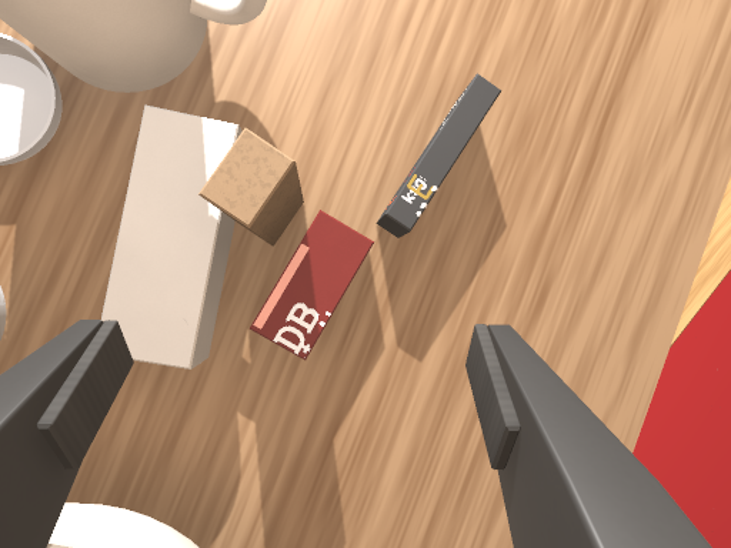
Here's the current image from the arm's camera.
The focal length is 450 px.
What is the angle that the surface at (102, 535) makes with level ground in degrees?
86
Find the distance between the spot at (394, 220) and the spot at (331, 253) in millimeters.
32
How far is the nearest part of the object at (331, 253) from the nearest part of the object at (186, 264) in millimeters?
20
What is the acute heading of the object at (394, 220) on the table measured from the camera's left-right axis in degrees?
57
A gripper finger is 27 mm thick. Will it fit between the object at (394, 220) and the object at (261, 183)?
Yes
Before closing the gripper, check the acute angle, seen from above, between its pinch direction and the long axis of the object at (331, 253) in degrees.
61
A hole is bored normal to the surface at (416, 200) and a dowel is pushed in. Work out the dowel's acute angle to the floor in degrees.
90
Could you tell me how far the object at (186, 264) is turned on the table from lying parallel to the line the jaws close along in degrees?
80
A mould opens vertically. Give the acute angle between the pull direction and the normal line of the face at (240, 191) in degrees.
0
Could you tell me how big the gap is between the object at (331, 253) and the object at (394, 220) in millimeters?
12
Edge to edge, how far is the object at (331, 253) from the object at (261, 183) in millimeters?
11
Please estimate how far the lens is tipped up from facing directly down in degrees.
6
